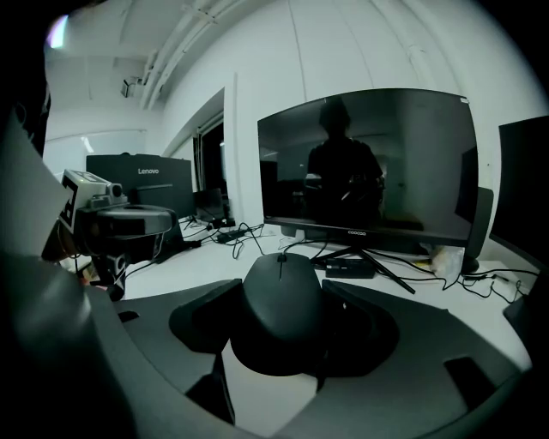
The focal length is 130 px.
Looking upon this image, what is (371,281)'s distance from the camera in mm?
263

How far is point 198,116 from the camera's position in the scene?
975 mm

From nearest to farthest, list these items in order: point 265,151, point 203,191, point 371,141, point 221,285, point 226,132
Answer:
point 221,285 < point 371,141 < point 265,151 < point 226,132 < point 203,191

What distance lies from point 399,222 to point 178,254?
0.760 meters

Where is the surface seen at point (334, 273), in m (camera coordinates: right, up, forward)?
(0.141, -0.138, 0.297)

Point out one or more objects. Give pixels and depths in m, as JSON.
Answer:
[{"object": "black mouse", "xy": [281, 309], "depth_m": 0.064}]

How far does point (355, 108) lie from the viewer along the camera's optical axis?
8.78 inches

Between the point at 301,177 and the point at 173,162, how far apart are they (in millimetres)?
657

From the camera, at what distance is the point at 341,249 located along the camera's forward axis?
407mm

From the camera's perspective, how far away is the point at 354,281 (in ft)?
0.904

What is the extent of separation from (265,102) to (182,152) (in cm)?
166.7

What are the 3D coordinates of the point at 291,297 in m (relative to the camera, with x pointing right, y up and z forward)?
(0.008, -0.048, 0.072)

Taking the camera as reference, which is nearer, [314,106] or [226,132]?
[314,106]

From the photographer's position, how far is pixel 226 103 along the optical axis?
680 mm

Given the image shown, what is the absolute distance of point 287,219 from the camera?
0.410 metres

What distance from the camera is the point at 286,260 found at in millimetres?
106

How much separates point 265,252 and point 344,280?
0.914ft

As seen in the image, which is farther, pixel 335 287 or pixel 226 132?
pixel 226 132
